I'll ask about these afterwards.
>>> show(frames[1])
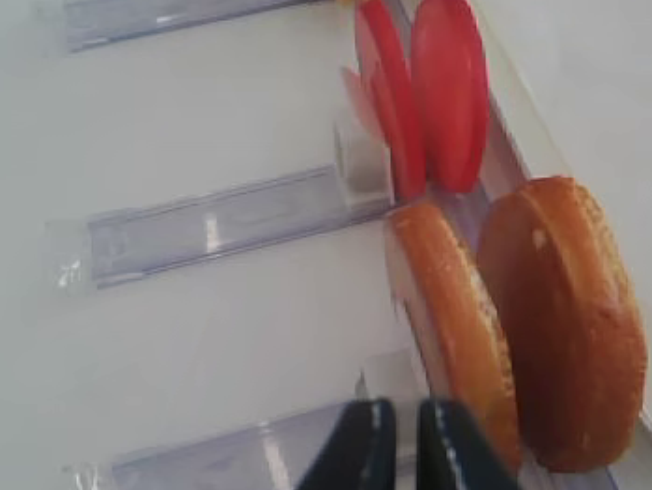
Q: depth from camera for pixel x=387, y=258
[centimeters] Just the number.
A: 30.8
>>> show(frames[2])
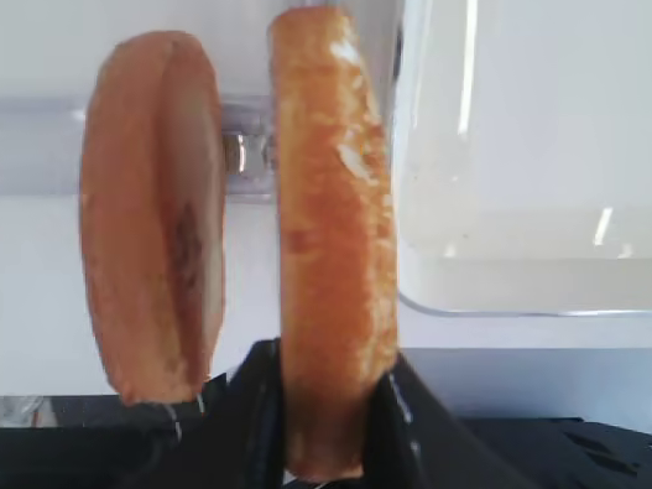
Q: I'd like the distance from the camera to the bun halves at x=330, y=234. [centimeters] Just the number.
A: 8.7
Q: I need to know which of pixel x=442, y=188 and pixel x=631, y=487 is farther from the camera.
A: pixel x=631, y=487
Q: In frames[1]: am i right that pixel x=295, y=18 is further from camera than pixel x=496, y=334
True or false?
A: true
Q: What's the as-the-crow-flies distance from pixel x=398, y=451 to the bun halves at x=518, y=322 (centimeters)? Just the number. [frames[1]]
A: 6.4
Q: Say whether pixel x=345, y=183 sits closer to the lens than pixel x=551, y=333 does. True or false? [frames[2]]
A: true
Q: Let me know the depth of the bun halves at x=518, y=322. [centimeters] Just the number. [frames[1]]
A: 29.8
